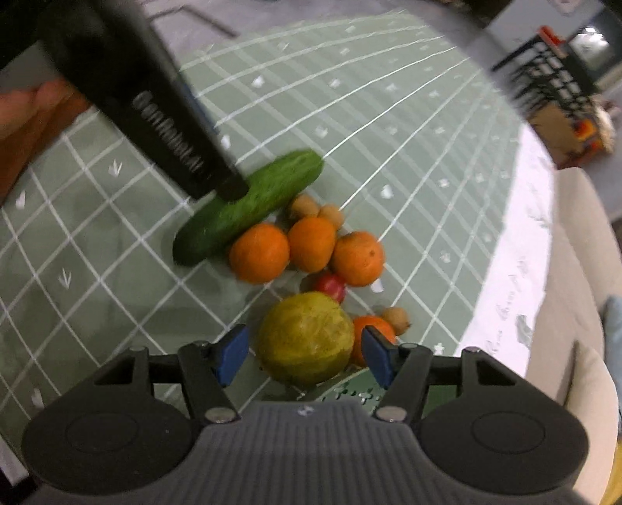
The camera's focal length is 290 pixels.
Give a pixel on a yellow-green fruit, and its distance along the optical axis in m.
305,338, 0.175 m
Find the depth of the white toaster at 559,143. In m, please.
I can't find the white toaster in this picture.
